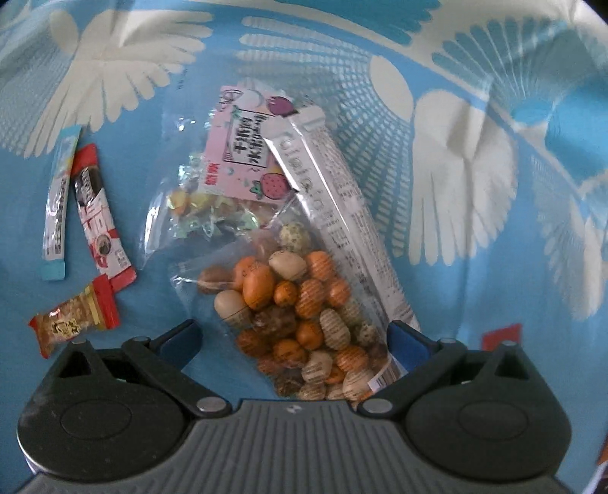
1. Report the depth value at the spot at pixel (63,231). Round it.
13 cm
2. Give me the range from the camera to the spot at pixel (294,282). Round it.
13 cm
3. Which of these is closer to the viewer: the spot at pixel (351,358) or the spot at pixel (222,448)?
the spot at pixel (222,448)
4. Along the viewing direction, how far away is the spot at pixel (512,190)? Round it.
20 cm
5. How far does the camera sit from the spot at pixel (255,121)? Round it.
16 cm
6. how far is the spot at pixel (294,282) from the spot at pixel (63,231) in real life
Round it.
15 cm
